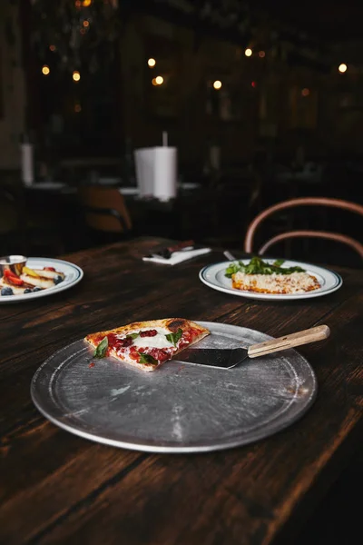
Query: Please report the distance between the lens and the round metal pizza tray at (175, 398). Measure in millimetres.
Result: 1028 mm, roughly.
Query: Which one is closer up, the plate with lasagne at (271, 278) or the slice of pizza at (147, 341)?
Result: The closer one is the slice of pizza.
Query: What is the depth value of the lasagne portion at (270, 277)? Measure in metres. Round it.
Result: It's roughly 1.49 m from the lens.
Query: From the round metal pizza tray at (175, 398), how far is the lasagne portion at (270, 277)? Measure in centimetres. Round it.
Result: Roughly 51 cm.
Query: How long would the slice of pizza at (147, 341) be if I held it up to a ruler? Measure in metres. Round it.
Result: It's 0.17 m long.
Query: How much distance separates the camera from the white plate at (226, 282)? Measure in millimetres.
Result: The white plate at (226, 282) sits about 1520 mm away.
